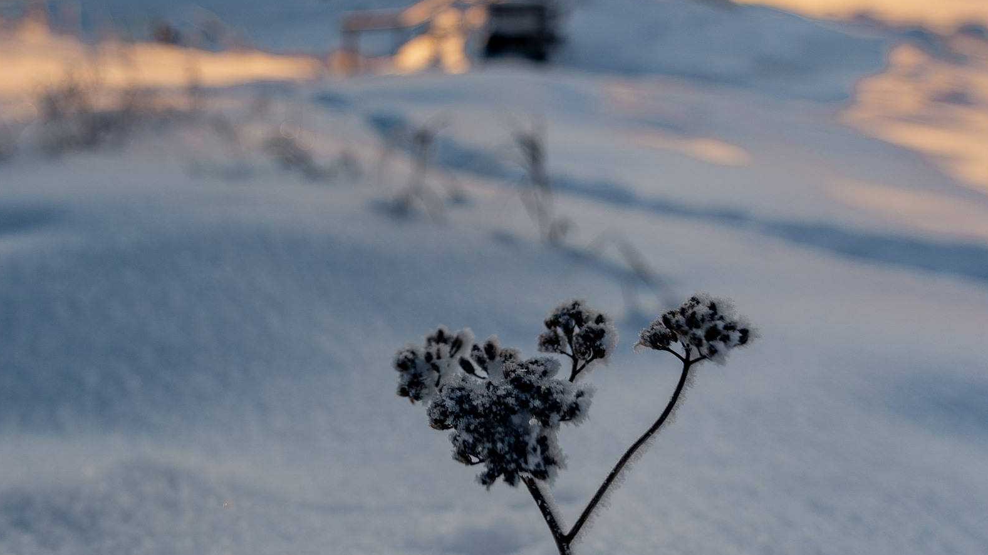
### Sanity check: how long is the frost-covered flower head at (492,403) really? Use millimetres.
It comes to about 74 mm.

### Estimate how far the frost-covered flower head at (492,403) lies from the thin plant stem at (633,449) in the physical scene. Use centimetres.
Around 6.1 cm.

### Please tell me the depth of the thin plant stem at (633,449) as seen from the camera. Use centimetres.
Close to 38.6 cm.

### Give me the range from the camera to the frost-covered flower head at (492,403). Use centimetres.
The frost-covered flower head at (492,403) sits about 37.6 cm away.

